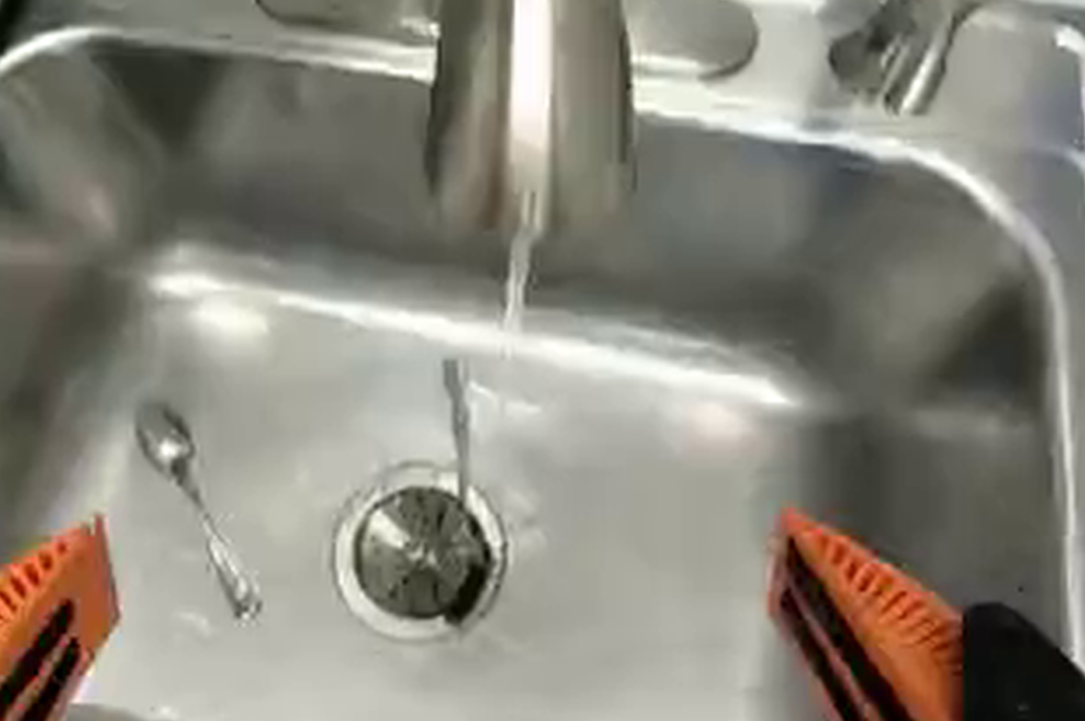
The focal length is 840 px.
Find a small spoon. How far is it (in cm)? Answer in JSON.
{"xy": [166, 442], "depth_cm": 57.2}
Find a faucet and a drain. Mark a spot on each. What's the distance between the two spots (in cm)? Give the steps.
Faucet: at (530, 127), depth ≈ 18.8 cm
Drain: at (421, 547), depth ≈ 55.2 cm
Gap across the image ≈ 18.4 cm
Depth gap = 55.2 - 18.8 = 36.4 cm
Total distance = √(gap across the image² + depth gap²) = √(18.4² + 36.4²) = 40.8 cm
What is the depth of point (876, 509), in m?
0.461
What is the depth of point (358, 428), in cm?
57.9
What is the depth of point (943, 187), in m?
0.398
